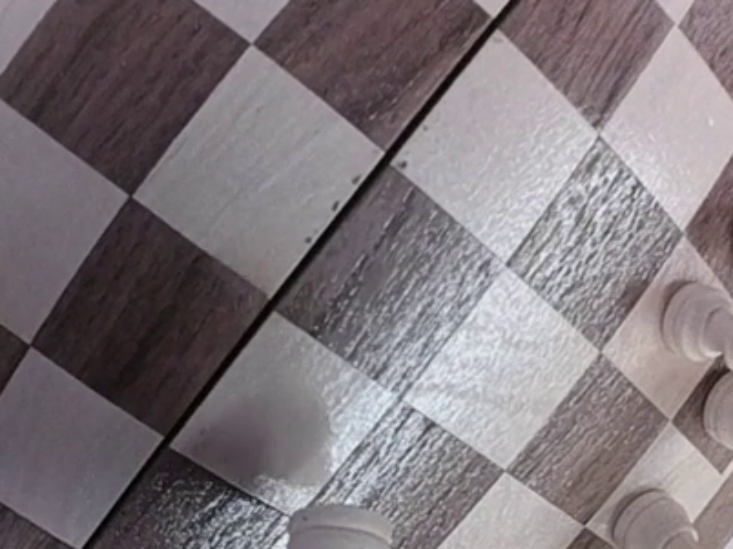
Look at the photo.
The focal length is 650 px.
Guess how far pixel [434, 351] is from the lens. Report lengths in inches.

4.5

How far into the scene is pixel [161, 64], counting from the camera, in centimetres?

9.4

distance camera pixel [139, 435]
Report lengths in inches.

4.1

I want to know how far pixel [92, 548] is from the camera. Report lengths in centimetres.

10.6

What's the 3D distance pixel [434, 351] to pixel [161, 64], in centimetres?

6.7

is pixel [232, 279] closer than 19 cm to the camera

Yep

